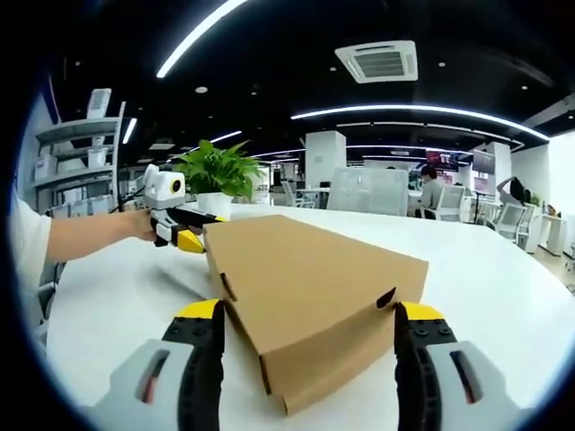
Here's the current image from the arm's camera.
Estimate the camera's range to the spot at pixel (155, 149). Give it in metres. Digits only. 4.11
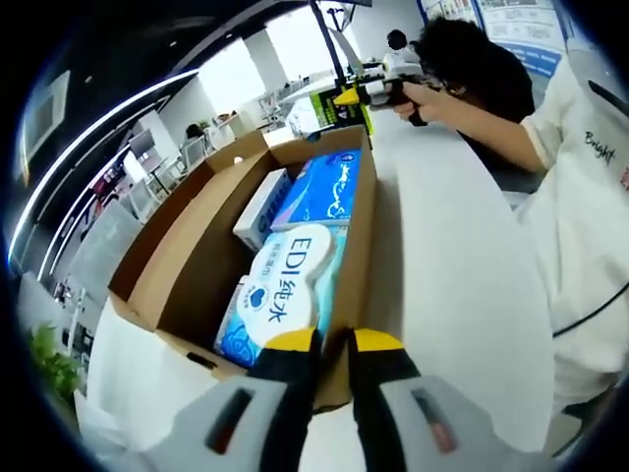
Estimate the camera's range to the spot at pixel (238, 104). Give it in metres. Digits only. 3.62
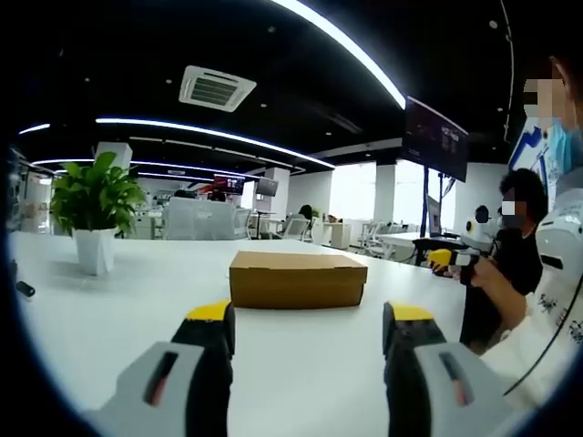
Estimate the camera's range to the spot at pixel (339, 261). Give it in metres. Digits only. 0.46
